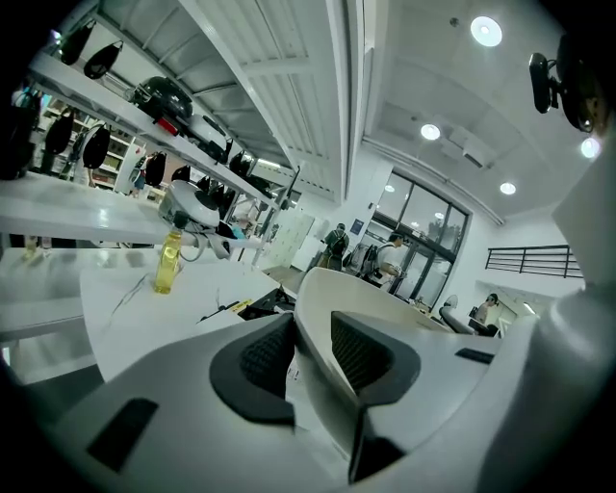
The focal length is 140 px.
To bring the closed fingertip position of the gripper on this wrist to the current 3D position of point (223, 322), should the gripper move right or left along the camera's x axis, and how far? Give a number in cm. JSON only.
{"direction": "left", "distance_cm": 16.3}

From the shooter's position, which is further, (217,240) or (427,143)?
(427,143)

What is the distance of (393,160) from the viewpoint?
3.732 metres

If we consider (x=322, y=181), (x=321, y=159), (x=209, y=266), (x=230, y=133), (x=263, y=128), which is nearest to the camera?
(x=209, y=266)

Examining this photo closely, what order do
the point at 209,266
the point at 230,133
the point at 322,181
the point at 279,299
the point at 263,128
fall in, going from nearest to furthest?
the point at 279,299, the point at 209,266, the point at 263,128, the point at 230,133, the point at 322,181

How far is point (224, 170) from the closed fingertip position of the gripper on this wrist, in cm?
85.0

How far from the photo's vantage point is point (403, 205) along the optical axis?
155.96 inches

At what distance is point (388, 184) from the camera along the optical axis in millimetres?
4007

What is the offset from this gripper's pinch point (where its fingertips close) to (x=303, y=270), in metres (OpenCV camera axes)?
(-0.153, 0.663, 3.930)

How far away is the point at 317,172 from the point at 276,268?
2647mm

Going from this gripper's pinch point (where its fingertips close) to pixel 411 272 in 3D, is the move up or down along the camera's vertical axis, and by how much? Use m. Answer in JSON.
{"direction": "down", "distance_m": 0.819}

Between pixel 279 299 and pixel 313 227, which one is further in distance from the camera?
pixel 313 227

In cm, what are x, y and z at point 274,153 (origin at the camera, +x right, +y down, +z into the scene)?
(-31.0, -83.0, 118.0)

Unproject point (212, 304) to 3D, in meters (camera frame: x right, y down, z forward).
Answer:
(-0.267, 0.167, 0.343)

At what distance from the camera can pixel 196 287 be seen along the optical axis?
1.197 ft

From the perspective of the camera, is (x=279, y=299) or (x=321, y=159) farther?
(x=321, y=159)

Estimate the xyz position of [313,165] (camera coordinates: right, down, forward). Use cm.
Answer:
(9.8, -175.1, 296.2)

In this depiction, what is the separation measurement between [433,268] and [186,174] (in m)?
6.073

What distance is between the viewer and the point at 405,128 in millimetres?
2823

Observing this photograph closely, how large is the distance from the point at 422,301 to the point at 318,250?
393.9cm

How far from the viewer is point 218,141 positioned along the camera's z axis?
0.583m

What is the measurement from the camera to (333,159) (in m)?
2.096

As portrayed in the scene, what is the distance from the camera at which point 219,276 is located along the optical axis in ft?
1.610

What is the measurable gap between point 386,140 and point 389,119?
2.144 ft

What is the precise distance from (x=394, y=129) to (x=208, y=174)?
15.049 ft

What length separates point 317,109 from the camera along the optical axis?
1.453 m

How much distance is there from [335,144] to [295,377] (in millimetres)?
2251
